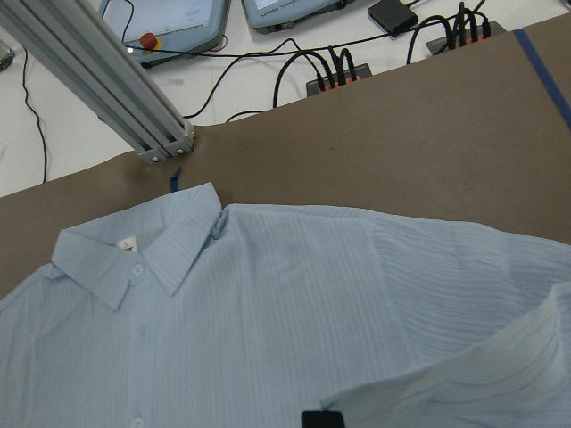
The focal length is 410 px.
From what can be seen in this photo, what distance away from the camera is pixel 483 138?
15.34 inches

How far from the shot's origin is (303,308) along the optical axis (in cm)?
36.9

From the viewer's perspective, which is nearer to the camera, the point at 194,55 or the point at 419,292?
the point at 419,292

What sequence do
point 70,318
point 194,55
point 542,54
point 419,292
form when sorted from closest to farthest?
point 419,292 < point 542,54 < point 70,318 < point 194,55

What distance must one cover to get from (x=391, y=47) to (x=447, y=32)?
0.10 m

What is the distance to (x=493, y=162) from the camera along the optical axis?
0.38 m

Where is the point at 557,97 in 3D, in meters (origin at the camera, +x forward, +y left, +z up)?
(0.385, -0.254, 0.108)

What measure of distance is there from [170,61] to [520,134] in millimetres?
604

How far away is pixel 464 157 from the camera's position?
387 millimetres

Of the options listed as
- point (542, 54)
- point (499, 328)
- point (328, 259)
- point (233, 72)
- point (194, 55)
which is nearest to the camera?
point (499, 328)

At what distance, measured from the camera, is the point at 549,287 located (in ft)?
1.04

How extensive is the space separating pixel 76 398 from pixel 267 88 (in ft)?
1.60

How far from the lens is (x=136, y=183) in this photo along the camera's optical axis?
498mm

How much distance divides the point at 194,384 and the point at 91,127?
0.55m

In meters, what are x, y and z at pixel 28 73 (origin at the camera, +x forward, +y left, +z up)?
(0.889, 0.559, 0.301)

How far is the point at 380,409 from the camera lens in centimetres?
22.8

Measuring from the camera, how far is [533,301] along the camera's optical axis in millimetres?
317

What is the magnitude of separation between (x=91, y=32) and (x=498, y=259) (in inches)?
15.17

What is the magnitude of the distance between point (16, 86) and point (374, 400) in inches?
38.55

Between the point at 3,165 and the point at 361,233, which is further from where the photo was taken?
the point at 3,165

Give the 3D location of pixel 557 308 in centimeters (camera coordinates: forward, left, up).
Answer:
(30.5, -20.1, -7.1)

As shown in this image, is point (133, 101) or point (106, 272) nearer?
point (133, 101)

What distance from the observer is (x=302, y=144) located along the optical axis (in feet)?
1.48
